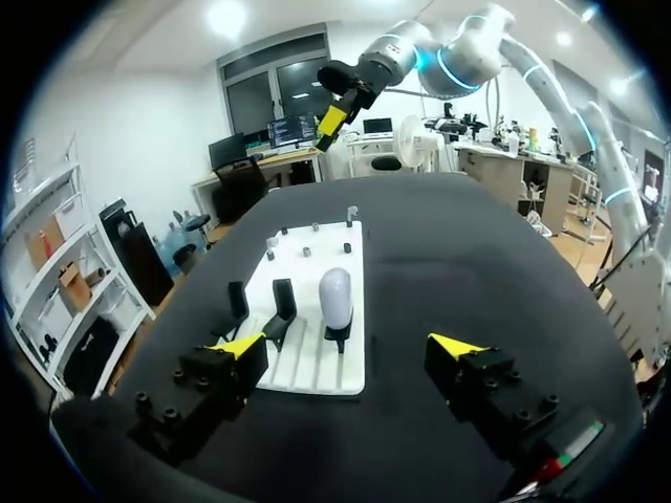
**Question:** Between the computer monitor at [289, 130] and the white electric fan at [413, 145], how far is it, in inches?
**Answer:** approx. 68.5 inches

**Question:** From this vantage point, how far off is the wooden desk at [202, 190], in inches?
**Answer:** approx. 94.6 inches

